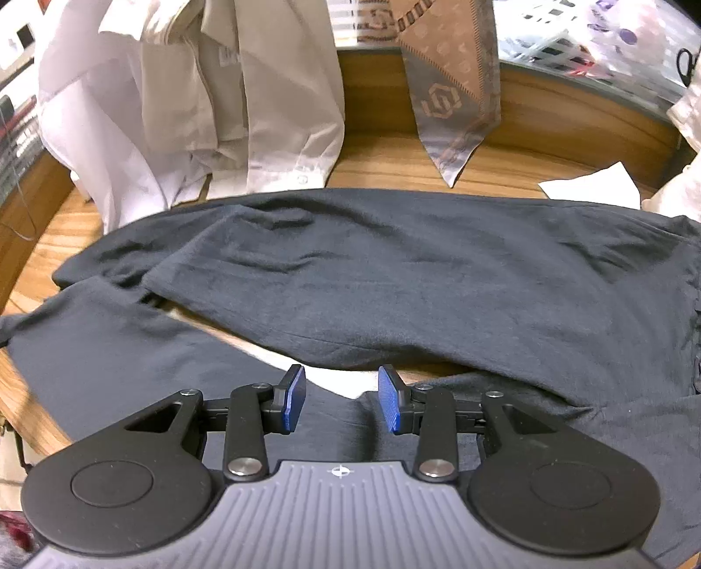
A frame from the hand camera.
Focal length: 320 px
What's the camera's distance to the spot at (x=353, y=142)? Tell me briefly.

Measured from the camera, the spot at (x=353, y=142) is 43.9 cm away.

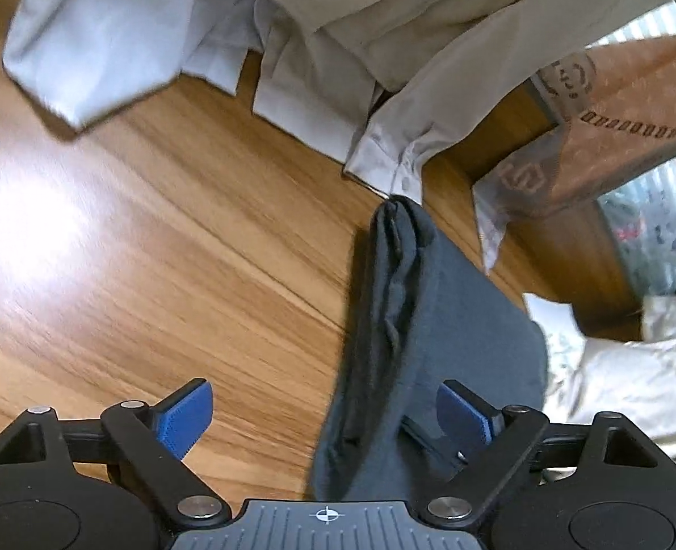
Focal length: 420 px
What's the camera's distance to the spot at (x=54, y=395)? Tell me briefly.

Measured from the camera, the spot at (x=54, y=395) is 16.1 cm away.

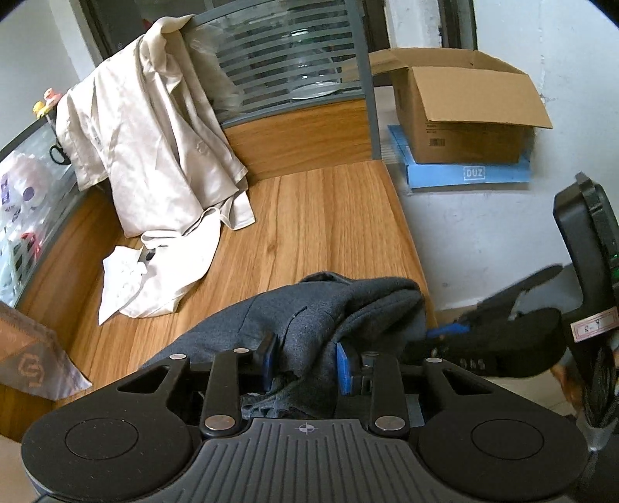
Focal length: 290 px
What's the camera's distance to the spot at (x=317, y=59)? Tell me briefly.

Measured from the camera, the spot at (x=317, y=59) is 37.1 cm away.

